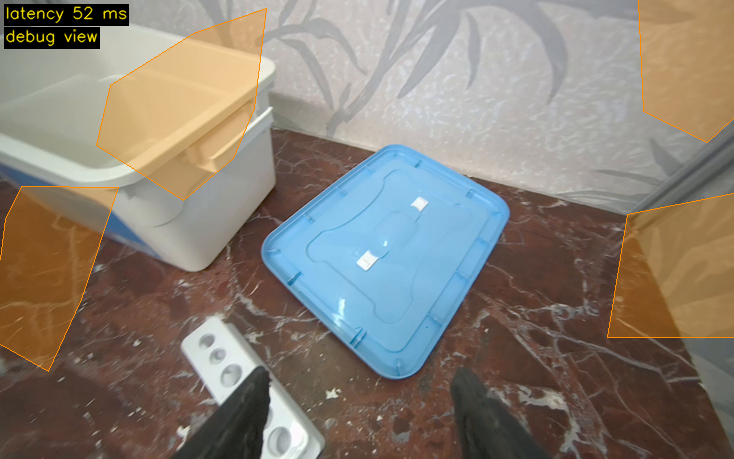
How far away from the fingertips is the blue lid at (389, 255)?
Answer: 27 cm
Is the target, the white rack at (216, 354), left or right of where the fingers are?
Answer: left
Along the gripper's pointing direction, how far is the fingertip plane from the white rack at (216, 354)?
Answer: 11 cm
